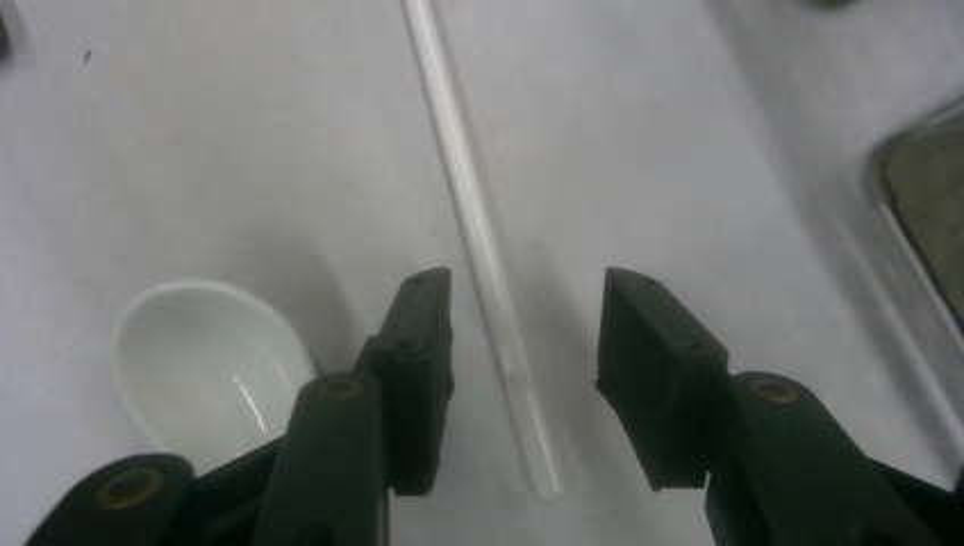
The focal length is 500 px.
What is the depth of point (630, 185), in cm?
12.8
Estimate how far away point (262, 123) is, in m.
0.12
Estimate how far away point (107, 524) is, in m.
0.05
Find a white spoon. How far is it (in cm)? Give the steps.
Location: (212, 358)
Edge pixels: (128, 406), (289, 326)
Size in the image = √((289 − 128)² + (406 − 326)²) = 180 px
True size ≈ 4.1 cm
Depth = focal length × true size / size in the image = 500 × 4.1 / 180 = 11.4 cm
